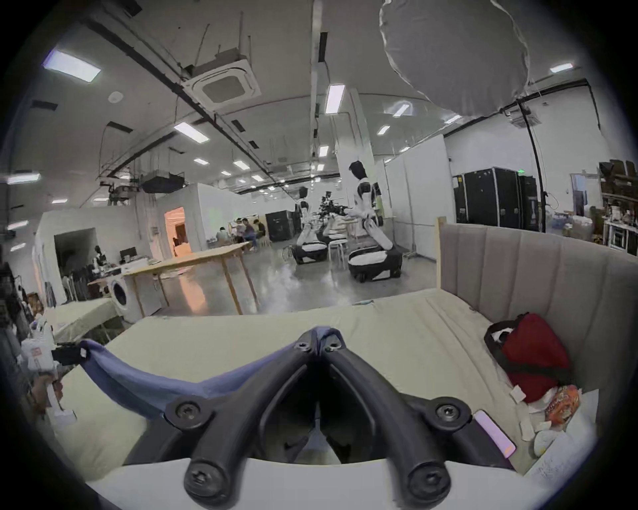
How do point (296, 94) and point (366, 225) compare, which is closer to the camera?
Answer:
Point (366, 225), I think.
how far between point (297, 173) and point (296, 94)
Answer in m.
Answer:
Straight line: 4.09 meters.
Tell me the distance from the viewpoint to point (317, 294). Answer in m.
Answer:
Depth: 2.31 meters.
What's the distance between point (303, 268) and point (366, 225) (m)?
Answer:
Around 1.67 meters, point to point.
how far away is point (162, 186) from the camera in this shot
Answer in m.
Answer:
Point (162, 186) sits about 4.93 meters away.
